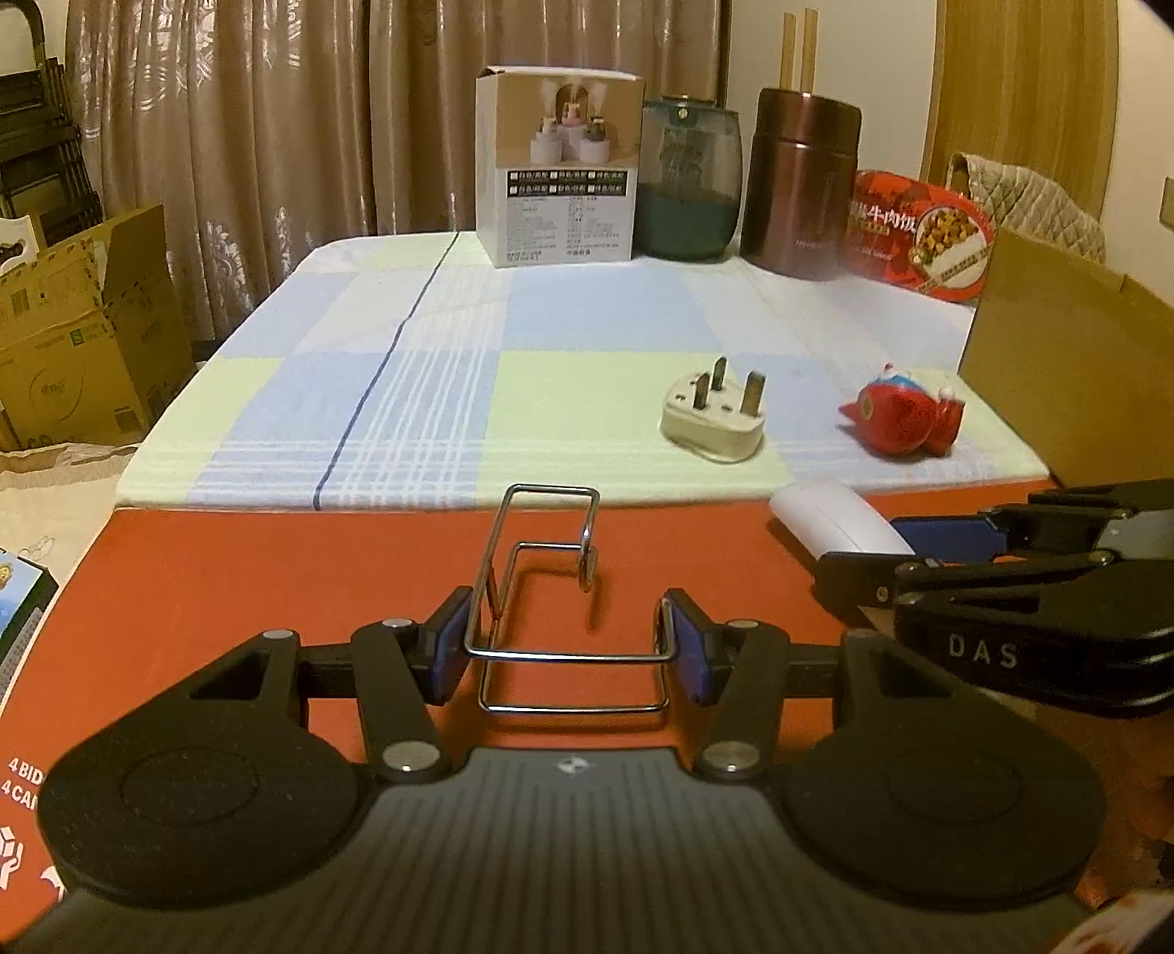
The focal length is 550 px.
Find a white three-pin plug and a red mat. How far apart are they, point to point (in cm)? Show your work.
White three-pin plug: pixel (712, 417), depth ≈ 25.5 cm
Red mat: pixel (219, 574), depth ≈ 18.8 cm
Offset in the image plane ≈ 22.1 cm
Depth offset = 25.5 - 18.8 = 6.7 cm
Total distance = √(offset in the image plane² + depth offset²) = √(22.1² + 6.7²) = 23.1 cm
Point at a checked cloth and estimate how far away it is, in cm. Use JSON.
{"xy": [440, 367], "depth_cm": 32.1}
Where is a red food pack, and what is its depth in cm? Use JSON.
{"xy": [919, 235], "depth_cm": 48.8}
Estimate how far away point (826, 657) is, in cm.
9.1
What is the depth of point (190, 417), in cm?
27.1
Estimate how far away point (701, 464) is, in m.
0.256
